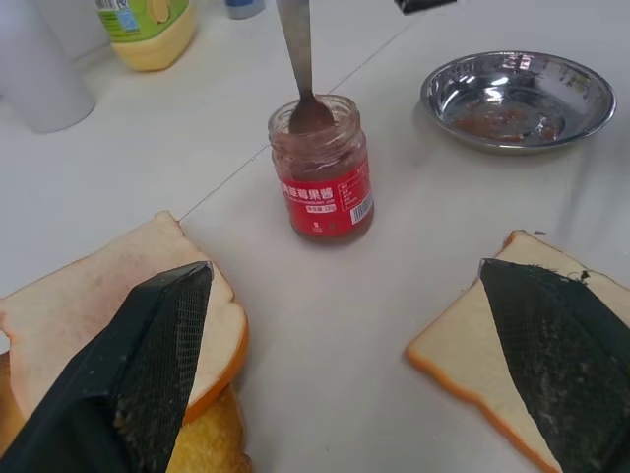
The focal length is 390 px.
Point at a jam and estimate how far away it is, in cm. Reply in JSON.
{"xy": [324, 170], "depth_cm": 20.8}
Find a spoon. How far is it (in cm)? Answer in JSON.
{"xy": [297, 73], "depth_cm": 18.8}
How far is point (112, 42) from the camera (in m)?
0.47
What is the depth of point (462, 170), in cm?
29.0
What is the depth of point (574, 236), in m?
0.24
